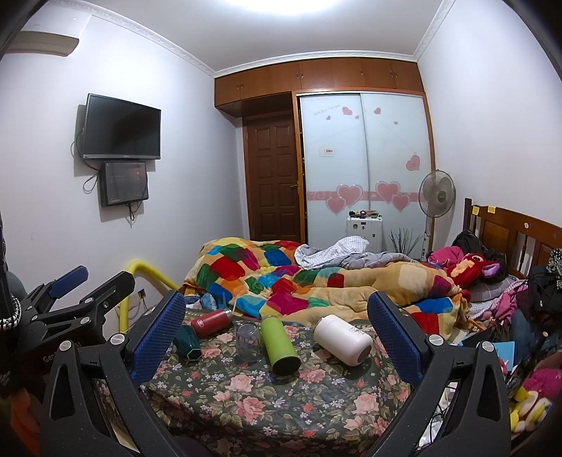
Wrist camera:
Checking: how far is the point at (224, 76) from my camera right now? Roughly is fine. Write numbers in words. Two hundred twenty-five centimetres.
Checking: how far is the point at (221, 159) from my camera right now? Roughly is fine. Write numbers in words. Two hundred sixty-eight centimetres.
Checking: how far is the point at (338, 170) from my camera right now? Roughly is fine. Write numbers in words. Two hundred twenty-one centimetres.
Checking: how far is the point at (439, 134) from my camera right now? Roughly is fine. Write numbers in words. One hundred fifty-eight centimetres.
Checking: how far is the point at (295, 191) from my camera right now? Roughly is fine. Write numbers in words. Two hundred ninety-nine centimetres.
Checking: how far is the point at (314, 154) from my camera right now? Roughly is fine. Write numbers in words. Two hundred twenty-five centimetres.
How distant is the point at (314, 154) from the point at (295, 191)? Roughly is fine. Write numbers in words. Eighty centimetres.
